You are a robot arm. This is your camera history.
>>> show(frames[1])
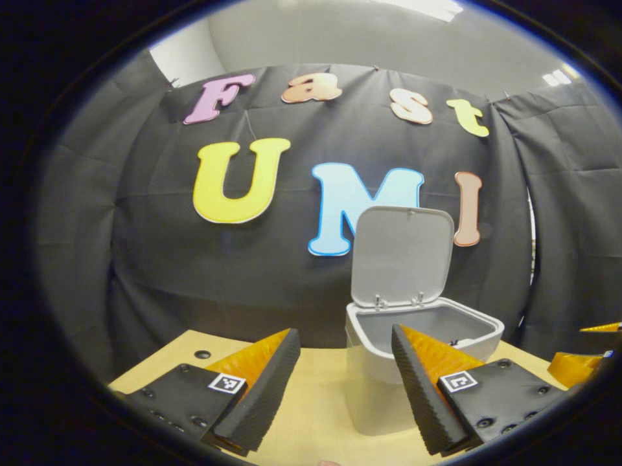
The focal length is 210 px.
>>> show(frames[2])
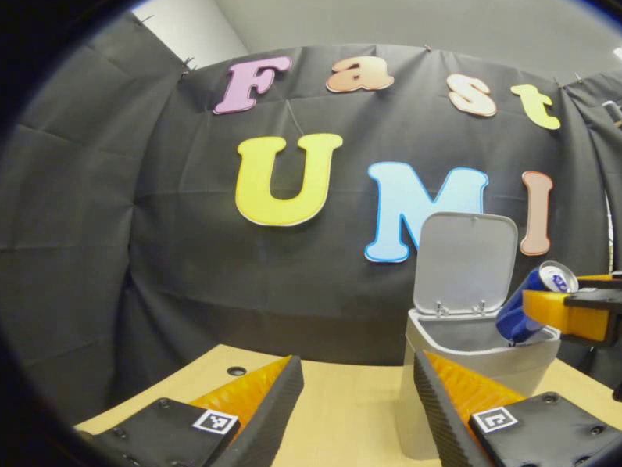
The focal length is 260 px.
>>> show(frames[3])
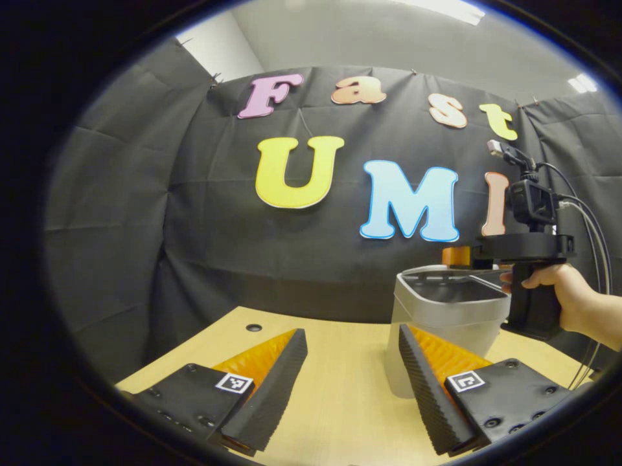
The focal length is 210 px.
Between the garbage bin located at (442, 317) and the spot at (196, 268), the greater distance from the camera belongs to the spot at (196, 268).
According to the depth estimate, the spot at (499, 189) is 24.3 in from the camera.
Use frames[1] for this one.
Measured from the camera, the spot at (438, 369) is 2.6 in away.
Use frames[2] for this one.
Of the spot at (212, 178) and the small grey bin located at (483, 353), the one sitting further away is the spot at (212, 178).
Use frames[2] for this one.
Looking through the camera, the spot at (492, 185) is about 25.7 in away.
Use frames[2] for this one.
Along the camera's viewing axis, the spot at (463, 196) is 26.1 in out.
